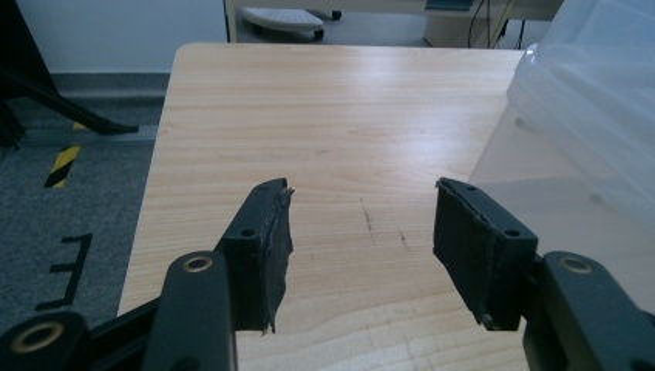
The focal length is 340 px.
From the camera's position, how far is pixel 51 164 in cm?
101.9

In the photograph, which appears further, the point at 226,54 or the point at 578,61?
the point at 226,54

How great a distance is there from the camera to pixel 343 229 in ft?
0.750

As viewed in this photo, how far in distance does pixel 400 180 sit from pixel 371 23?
2.115 m

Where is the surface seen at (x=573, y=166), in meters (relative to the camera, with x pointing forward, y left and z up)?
(0.157, -0.116, 0.009)

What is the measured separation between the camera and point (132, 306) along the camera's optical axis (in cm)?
17.6

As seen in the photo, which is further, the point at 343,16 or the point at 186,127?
the point at 343,16

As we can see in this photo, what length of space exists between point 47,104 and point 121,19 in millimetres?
396

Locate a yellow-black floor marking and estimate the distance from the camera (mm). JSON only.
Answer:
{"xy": [62, 166], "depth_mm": 1020}

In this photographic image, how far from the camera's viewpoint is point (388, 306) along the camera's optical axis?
0.634 feet

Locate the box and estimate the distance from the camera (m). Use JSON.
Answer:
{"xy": [595, 93], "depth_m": 0.153}

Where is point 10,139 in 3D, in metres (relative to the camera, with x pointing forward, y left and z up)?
(1.043, 0.997, 0.141)

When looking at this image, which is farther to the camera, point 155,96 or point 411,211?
point 155,96

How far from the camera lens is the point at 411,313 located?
192mm

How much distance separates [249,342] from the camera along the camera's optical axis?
0.172 metres

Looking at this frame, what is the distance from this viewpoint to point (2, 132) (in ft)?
3.345

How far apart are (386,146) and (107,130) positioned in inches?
45.16

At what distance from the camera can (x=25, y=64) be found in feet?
3.127

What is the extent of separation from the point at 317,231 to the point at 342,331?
6.7cm
